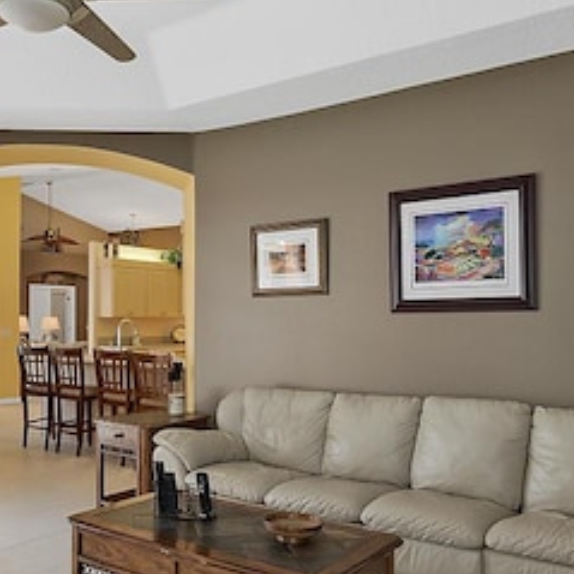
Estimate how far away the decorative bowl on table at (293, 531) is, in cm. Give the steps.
Endpoints: (264, 523), (323, 526)
Physical size ≈ 23.2 cm
Apparent size = √((323 − 264)² + (526 − 523)²) = 59 px
Focal length ≈ 710 px
Depth = focal length × physical size ÷ apparent size = 710 × 23.2 ÷ 59 = 279.2 cm
